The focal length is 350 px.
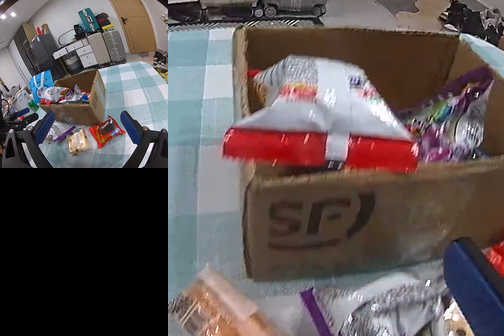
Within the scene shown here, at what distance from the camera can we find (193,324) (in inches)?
6.09

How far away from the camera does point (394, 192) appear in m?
0.165

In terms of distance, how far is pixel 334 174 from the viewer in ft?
0.505

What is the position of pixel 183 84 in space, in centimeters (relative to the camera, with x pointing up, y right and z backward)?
(9.2, -17.2, -36.4)

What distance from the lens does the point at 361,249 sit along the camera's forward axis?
204mm

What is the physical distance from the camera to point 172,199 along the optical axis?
255 mm

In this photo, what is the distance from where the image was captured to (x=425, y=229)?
0.659 ft

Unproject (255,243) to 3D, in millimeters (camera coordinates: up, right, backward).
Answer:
(-40, -41, -179)

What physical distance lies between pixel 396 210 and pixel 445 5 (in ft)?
8.326

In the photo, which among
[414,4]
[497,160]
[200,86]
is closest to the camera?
[497,160]

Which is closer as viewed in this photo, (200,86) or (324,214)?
(324,214)

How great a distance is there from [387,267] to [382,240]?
43 millimetres

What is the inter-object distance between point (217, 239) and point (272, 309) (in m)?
0.066

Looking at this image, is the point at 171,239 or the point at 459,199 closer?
the point at 459,199

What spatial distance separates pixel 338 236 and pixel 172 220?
13.3 cm

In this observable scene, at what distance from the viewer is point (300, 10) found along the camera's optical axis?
167.1 cm

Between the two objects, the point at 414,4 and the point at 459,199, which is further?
the point at 414,4

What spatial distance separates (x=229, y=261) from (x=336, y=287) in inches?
2.92

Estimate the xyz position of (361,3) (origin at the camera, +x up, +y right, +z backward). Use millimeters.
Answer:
(1011, 174, -2023)

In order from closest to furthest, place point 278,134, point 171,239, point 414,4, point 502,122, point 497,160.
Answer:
point 278,134 → point 497,160 → point 171,239 → point 502,122 → point 414,4

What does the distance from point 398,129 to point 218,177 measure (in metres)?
0.176

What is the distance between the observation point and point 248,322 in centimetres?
16.0

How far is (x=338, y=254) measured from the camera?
0.669 ft
